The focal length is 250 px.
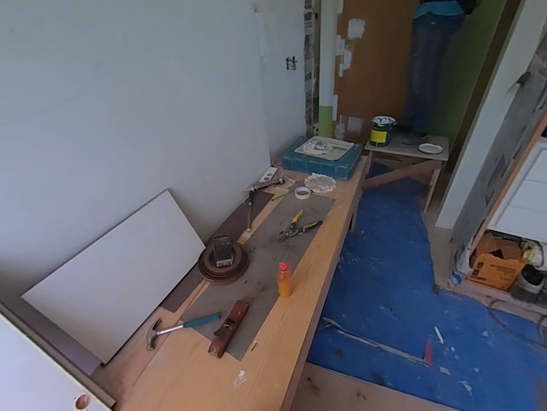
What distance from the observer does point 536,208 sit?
48.90 inches

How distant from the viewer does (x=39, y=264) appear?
2.518 feet

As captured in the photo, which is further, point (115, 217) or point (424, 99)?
point (424, 99)

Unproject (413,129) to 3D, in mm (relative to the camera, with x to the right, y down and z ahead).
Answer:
(1177, -635, 2085)

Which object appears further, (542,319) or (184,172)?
(542,319)

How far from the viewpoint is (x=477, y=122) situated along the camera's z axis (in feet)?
5.141

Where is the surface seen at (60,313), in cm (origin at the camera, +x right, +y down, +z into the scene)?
(-66.2, 33.6, 77.2)

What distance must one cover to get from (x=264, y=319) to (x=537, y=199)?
1.410 metres

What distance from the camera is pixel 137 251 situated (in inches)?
38.10

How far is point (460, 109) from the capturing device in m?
2.054

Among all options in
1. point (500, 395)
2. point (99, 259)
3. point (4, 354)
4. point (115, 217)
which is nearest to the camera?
point (4, 354)

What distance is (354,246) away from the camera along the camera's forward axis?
1.920 meters

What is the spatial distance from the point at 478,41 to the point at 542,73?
3.102 ft

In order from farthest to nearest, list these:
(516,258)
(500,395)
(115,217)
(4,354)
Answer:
(516,258) > (500,395) > (115,217) > (4,354)

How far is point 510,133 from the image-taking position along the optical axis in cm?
124.4

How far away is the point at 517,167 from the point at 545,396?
3.611 ft

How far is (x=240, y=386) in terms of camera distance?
750mm

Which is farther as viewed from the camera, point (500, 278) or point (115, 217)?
point (500, 278)

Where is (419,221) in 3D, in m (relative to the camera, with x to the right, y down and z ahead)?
(1.214, 0.135, 2.068)

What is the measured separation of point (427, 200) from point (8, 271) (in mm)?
2547

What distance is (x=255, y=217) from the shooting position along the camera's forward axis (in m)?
1.347

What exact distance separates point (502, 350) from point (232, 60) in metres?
2.045

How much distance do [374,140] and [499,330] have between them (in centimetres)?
147.7
